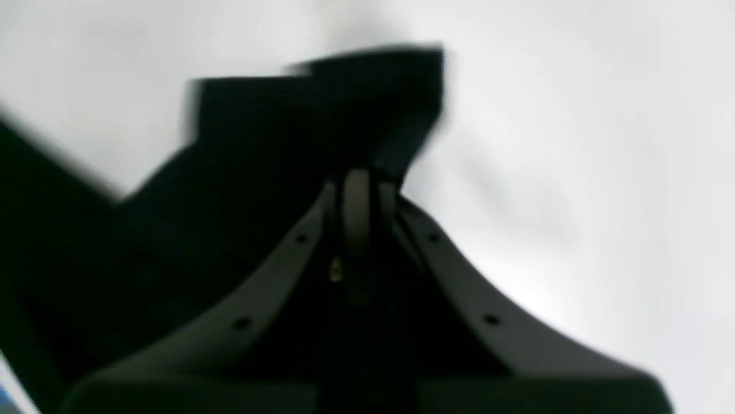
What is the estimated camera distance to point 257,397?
3.9 centimetres

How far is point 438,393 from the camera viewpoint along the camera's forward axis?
0.124ft

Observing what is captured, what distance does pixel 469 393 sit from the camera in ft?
0.124

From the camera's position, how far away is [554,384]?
38 mm

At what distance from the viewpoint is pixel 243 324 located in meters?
0.059

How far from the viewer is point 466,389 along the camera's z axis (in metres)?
0.038

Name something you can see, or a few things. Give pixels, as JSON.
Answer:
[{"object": "T-shirt", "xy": [287, 126]}]

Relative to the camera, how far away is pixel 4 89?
0.231 m

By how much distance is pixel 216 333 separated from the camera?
2.17 inches
